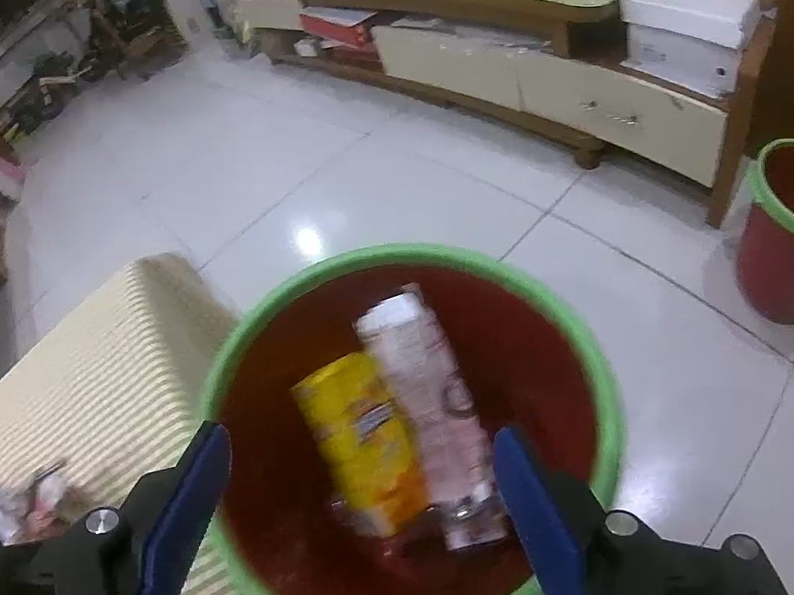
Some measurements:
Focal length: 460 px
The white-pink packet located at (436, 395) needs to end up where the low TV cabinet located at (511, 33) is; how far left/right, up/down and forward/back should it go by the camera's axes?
0.278 m to the right, 0.671 m up, 0.532 m forward.
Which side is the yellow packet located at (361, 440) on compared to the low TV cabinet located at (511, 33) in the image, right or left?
Left.
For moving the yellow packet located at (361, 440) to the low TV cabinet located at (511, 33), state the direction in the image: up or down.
Up.
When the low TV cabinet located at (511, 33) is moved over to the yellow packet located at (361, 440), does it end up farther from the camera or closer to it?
Closer.
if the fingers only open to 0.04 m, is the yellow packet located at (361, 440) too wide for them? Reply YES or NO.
YES.
